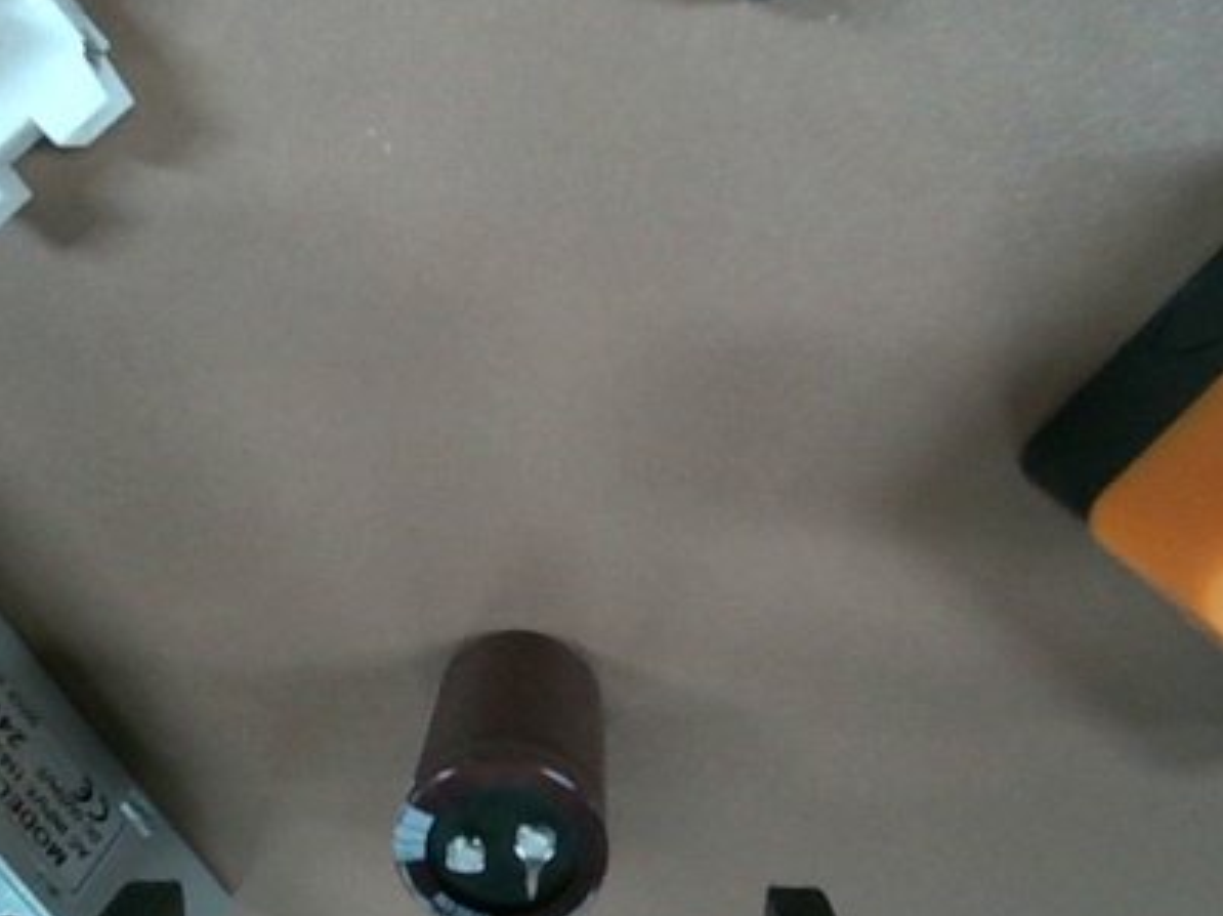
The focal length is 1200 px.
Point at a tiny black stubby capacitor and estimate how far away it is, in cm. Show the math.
Pixel: (499, 831)
Edge pixels: (413, 785), (600, 785)
Size in the image = 600 - 413 = 187 px
Actual size ≈ 2.5 cm
Depth = focal length × actual size / size in the image = 1200 × 2.5 / 187 = 16.0 cm
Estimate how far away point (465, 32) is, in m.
0.17
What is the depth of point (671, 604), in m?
0.20
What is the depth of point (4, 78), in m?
0.16
